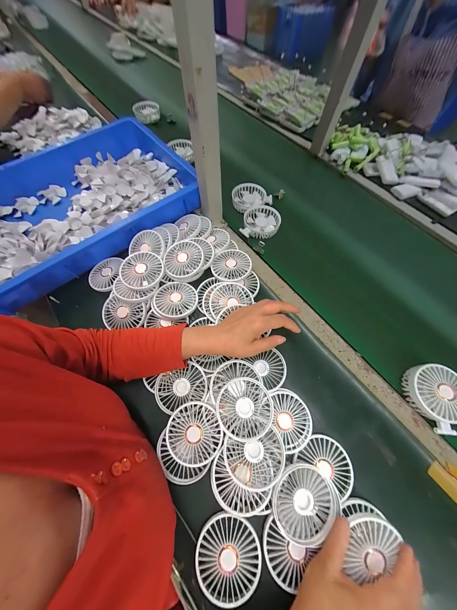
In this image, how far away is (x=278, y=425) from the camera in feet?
1.086

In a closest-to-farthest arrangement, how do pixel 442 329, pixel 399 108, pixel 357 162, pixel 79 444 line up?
1. pixel 79 444
2. pixel 442 329
3. pixel 357 162
4. pixel 399 108

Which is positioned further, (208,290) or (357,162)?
(357,162)

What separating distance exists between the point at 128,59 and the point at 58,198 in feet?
3.373

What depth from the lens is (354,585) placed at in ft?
0.784

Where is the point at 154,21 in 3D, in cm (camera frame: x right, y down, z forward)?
(-45.2, -173.2, 124.6)

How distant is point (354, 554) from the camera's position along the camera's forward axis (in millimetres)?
261

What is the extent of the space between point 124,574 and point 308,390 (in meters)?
0.317

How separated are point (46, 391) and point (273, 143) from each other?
856mm

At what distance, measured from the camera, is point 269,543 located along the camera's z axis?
0.284 metres

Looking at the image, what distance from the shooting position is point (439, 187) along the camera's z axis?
55.4 cm

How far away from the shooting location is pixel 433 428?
338 millimetres

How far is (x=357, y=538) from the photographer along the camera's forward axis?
266 millimetres

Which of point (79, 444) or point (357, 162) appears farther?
point (357, 162)

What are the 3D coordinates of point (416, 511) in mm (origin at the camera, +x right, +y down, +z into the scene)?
(275, 301, 298)

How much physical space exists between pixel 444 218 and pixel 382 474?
0.646m

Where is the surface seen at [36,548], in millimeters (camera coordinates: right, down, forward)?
(-129, 162, 137)

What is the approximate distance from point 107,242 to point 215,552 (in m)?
0.560

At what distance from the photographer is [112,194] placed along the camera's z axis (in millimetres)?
511

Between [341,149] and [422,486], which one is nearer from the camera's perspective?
[422,486]

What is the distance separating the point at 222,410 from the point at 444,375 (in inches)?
14.91

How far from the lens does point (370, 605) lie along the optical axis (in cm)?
22.3

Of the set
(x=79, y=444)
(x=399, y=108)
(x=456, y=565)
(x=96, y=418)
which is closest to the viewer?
(x=79, y=444)
